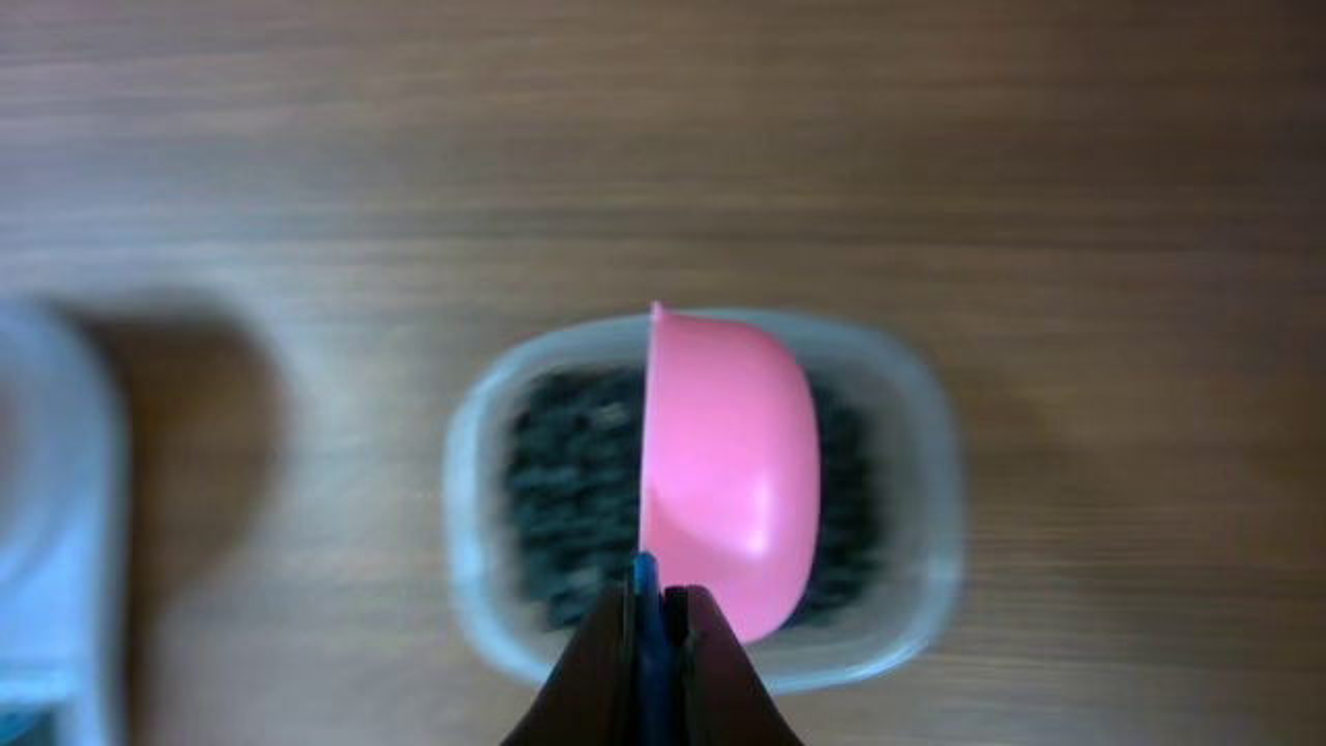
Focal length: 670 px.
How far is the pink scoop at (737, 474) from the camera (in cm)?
13.9
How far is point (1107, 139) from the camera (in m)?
0.292
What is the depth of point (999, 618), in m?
0.276
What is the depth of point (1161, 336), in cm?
28.3
